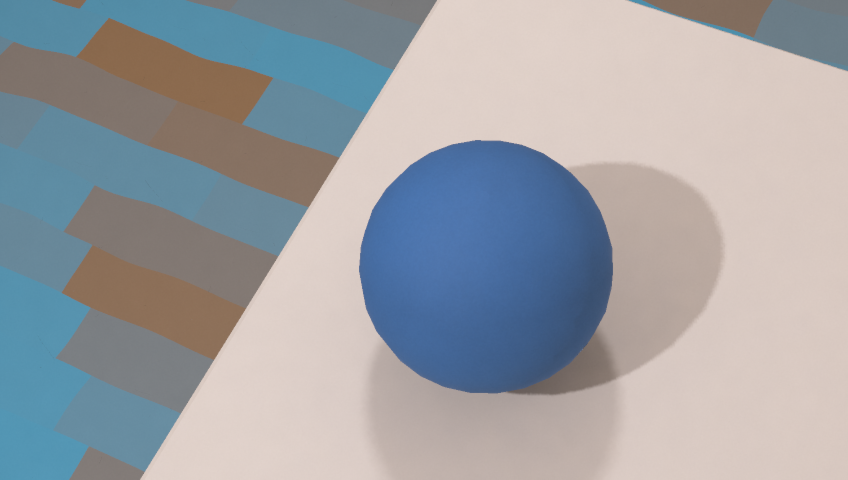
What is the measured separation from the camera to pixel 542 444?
40.9cm

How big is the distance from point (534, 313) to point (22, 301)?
43.15 inches

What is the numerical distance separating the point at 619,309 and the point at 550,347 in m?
0.057

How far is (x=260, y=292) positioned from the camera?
440mm

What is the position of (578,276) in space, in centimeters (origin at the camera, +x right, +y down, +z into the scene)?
(3.8, 0.9, 37.5)

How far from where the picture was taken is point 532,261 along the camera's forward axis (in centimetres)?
36.9

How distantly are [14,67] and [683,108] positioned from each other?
1.192 m

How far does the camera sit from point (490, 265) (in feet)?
1.205

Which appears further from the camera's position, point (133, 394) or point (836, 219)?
point (133, 394)

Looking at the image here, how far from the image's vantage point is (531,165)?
0.382m

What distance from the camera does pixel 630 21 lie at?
48.5 centimetres

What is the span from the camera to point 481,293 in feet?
1.207

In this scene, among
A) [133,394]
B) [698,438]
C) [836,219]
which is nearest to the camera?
[698,438]

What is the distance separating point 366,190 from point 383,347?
0.054m

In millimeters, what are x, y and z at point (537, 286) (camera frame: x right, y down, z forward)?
(28, 11, 370)

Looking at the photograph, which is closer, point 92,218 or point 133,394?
point 133,394

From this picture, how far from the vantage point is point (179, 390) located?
1334 millimetres

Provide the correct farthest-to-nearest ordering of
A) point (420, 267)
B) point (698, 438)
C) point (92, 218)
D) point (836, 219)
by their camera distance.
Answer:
point (92, 218) → point (836, 219) → point (698, 438) → point (420, 267)

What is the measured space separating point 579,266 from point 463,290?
30mm

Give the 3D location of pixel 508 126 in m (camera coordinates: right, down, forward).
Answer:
(0.026, -0.035, 0.466)

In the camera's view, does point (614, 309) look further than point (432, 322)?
Yes

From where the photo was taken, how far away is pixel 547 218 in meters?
0.373

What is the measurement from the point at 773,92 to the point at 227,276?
97.4 centimetres
